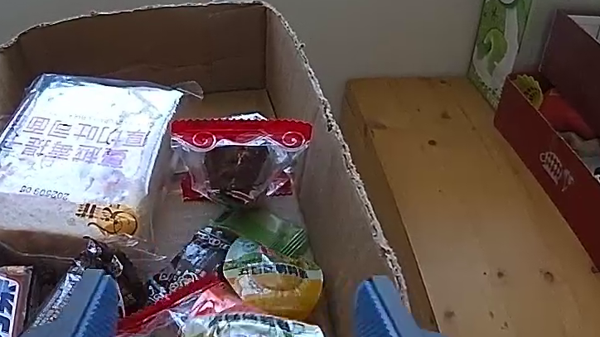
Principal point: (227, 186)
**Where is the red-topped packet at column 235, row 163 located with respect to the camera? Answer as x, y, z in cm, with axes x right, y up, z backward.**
(0.2, -0.4, -21.1)

